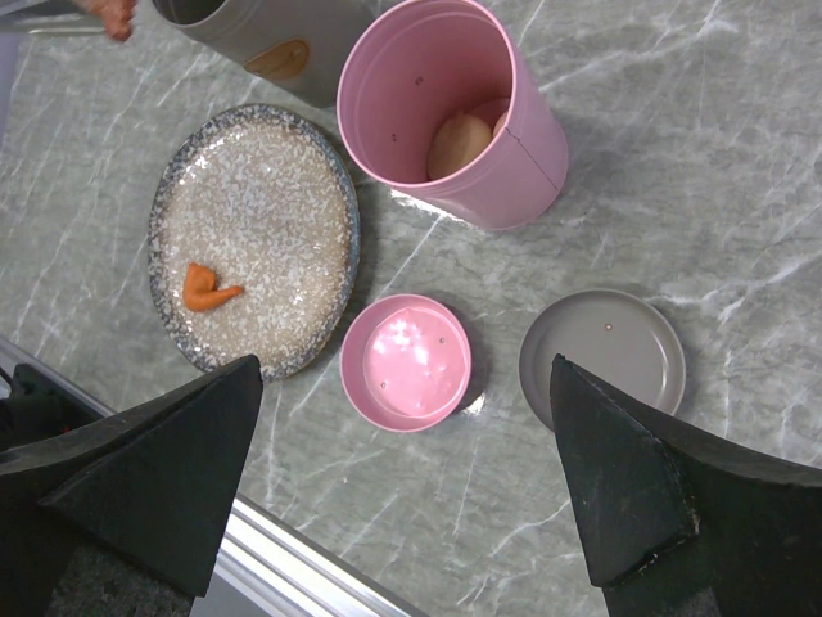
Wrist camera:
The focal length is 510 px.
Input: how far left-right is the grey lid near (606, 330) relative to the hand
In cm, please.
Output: I'd say 14.1 cm right.
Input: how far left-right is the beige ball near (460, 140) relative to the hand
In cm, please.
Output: I'd say 3.3 cm right.
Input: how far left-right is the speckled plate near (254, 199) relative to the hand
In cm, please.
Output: I'd say 16.3 cm left.
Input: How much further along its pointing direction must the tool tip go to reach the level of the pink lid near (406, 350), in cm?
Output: I'd say 16.7 cm.
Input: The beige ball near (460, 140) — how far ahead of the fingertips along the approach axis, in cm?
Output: 25.5 cm more.
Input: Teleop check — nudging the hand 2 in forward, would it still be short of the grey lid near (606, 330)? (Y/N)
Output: Y
